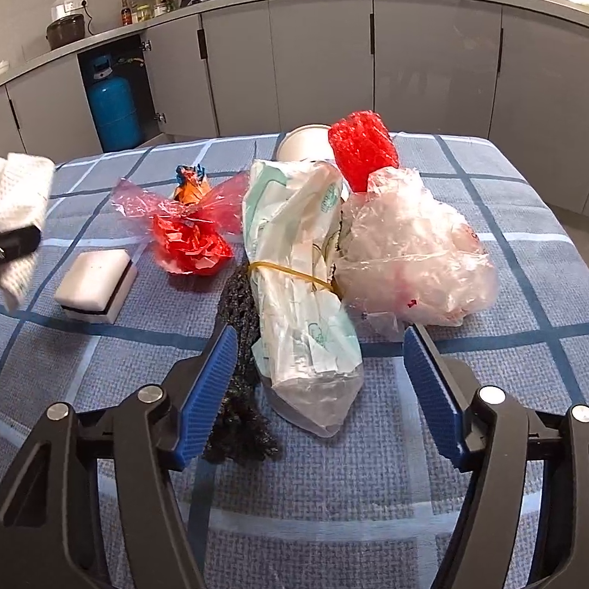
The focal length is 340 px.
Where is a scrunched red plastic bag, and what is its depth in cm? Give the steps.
Location: (361, 142)
Endpoints: (337, 165), (389, 134)
Size in the image = sqrt((389 - 337)**2 + (165 - 134)**2) = 61 px
Actual size ~ 3.6 cm
Depth = focal length * actual size / size in the image = 340 * 3.6 / 61 = 20.1 cm
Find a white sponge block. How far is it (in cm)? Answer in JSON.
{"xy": [94, 287], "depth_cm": 20.3}
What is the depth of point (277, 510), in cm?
12.0
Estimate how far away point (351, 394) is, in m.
0.137
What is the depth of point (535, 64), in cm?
76.9
